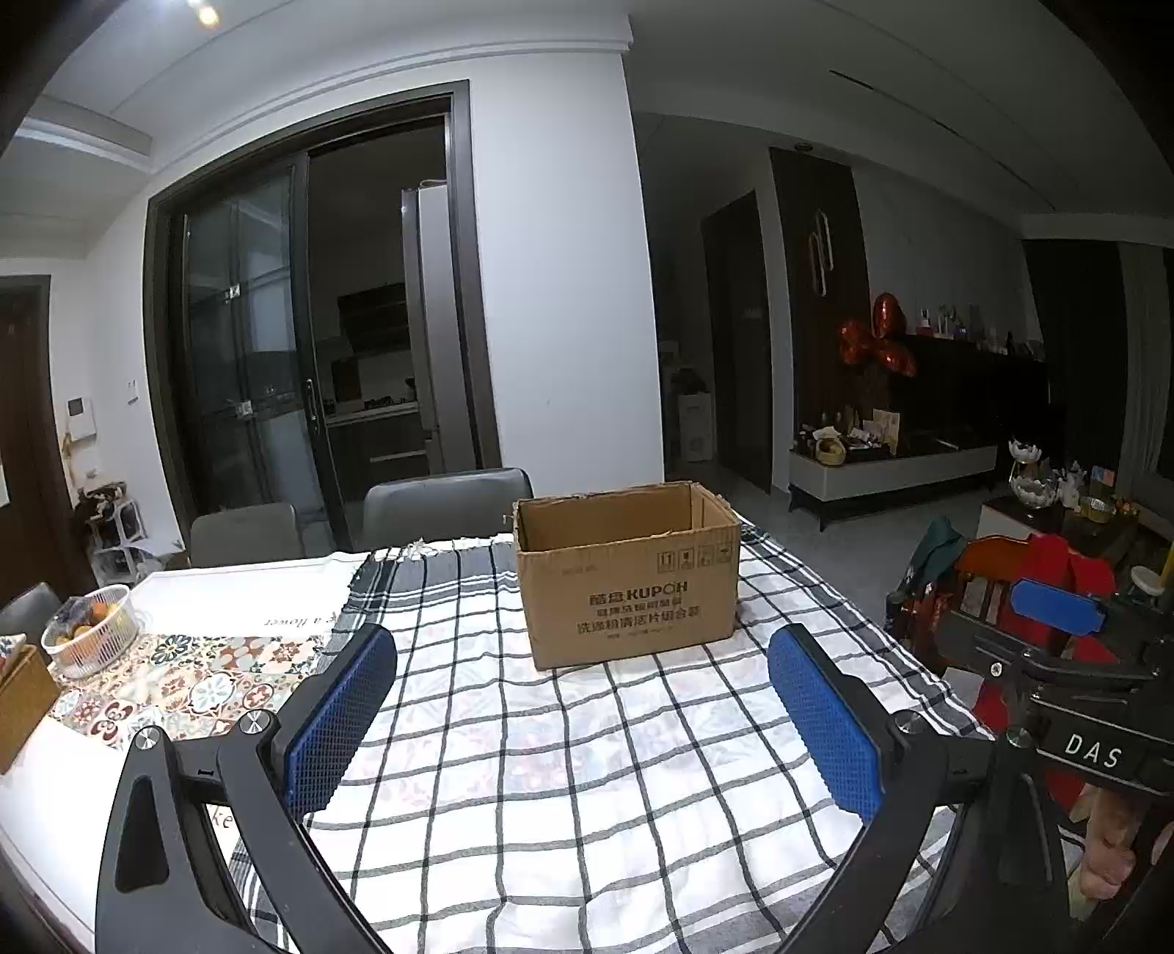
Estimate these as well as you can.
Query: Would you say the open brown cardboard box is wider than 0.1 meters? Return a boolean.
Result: True
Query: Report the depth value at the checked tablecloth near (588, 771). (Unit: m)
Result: Around 0.343 meters.
